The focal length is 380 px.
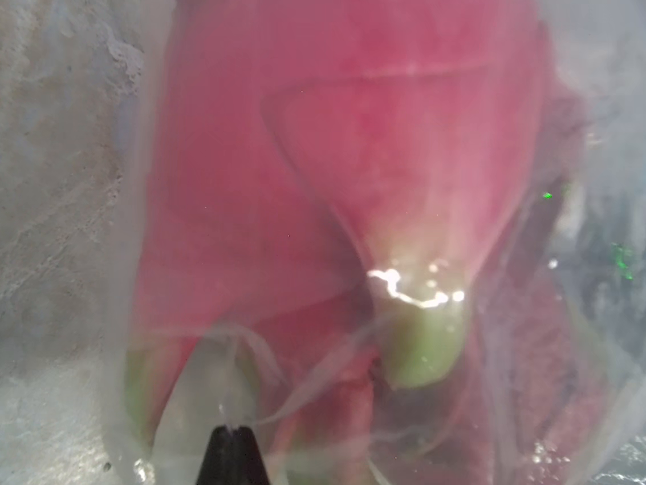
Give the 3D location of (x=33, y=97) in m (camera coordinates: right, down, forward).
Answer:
(-0.094, -0.044, 0.106)

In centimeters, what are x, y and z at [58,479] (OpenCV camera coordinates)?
(-9.1, 7.7, 11.9)

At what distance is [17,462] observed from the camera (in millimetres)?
111

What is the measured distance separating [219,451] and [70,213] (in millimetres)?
88

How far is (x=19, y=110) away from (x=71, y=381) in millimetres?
88

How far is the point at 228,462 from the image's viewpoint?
0.08 meters

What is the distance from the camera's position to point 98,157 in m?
0.12

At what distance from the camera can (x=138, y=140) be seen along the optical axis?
12.8 centimetres

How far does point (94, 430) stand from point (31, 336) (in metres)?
0.04

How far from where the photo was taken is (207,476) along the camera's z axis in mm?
75

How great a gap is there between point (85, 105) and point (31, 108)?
0.67 inches

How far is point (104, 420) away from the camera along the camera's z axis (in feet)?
0.42

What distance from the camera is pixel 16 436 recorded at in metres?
0.11

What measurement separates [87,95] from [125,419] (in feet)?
0.36

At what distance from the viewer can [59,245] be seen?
0.11 metres

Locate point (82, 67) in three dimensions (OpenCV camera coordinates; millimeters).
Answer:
(-82, -56, 114)

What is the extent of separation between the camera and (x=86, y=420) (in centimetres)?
12.4

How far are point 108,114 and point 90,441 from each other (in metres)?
0.11
